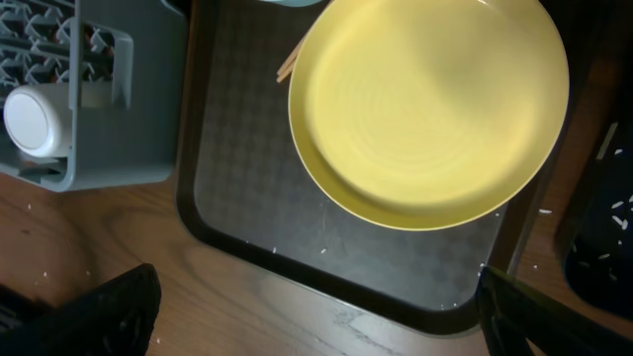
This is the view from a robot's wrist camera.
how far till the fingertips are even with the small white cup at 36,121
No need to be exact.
17 centimeters
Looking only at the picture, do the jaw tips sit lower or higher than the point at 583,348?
Higher
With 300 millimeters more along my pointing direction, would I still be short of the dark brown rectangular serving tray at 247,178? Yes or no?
No
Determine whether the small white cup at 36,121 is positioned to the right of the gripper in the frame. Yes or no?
No
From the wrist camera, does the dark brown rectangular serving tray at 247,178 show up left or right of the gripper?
Left
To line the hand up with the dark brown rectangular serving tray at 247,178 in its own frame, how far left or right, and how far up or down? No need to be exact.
Left 6 centimeters, down 6 centimeters
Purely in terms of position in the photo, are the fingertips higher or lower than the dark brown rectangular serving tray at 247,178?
Lower
